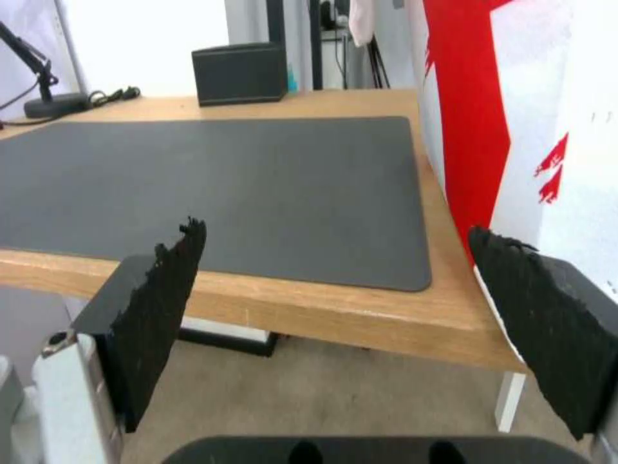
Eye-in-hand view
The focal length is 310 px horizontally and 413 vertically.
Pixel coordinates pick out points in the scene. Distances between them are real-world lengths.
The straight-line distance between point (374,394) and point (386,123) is seventy-nine centimetres.
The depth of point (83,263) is twenty-nine centimetres.
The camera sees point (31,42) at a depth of ninety-three centimetres.
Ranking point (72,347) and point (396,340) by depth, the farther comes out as point (396,340).
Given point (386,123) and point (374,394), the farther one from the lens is point (374,394).
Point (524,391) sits one hundred six centimetres from the camera.
